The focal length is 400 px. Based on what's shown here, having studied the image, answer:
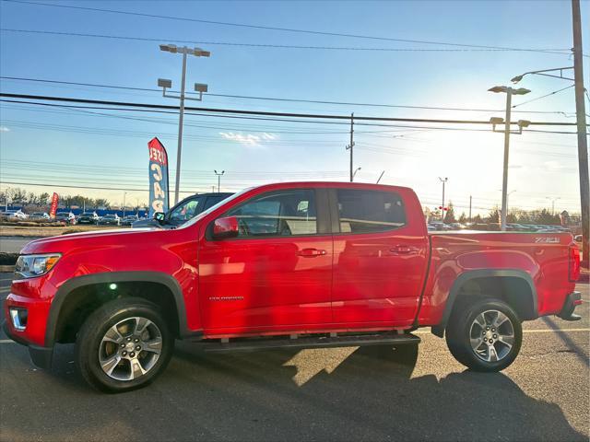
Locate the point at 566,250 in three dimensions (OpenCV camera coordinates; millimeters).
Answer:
(3067, 328, 4539)

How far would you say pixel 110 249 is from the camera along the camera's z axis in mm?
3391

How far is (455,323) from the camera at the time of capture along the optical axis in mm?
4238

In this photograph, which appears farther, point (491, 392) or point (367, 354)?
point (367, 354)

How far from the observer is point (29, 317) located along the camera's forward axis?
329 cm

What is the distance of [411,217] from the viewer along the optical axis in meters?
4.18

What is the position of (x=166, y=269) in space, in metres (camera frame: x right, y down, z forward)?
(-1.11, 0.42, 3.47)

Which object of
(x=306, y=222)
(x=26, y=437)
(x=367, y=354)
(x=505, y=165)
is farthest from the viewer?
(x=505, y=165)

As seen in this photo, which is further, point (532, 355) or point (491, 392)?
point (532, 355)

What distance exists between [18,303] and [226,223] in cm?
185

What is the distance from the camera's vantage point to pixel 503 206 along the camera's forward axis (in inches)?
869

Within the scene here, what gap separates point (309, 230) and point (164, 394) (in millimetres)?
1940

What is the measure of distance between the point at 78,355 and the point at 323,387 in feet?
6.95

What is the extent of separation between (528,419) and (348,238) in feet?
6.77

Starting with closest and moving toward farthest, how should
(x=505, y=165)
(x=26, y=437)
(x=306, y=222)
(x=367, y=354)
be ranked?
(x=26, y=437) < (x=306, y=222) < (x=367, y=354) < (x=505, y=165)

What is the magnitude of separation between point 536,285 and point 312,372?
264 cm

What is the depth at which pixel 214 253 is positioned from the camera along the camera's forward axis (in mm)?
3588

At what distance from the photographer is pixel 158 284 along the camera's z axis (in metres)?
3.59

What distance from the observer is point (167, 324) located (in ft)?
12.0

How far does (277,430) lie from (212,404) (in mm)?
667

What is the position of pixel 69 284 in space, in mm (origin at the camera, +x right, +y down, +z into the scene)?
(-1851, 519, 3299)

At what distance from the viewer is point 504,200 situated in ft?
71.7

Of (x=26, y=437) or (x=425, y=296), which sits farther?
(x=425, y=296)
